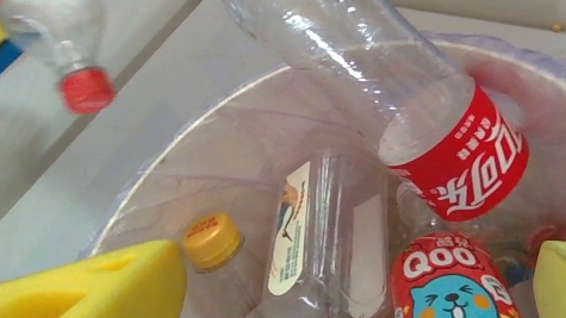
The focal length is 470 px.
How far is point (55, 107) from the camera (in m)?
0.773
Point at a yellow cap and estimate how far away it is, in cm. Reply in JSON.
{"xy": [213, 241], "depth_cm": 25.7}
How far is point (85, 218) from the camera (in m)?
0.641
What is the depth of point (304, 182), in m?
0.277
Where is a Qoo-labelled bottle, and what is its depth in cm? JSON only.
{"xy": [458, 313], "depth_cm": 20.3}
